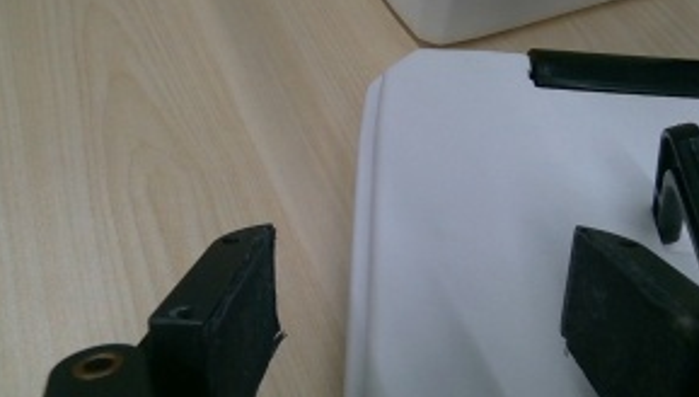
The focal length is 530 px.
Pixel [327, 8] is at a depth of 9.1 in.
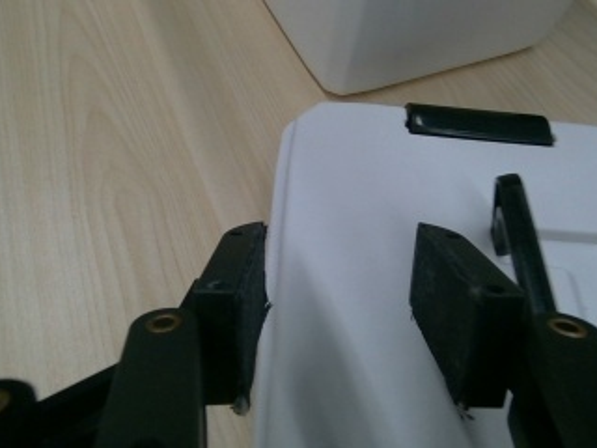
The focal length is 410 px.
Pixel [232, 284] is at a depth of 3.0 in.
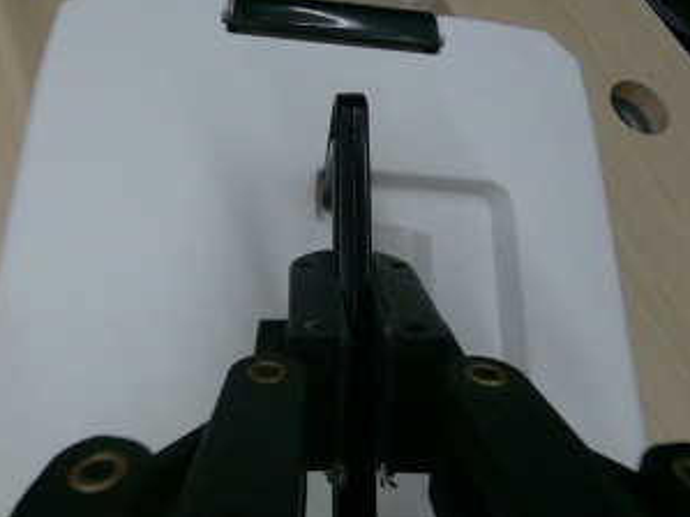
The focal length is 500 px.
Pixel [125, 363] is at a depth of 3.9 in.
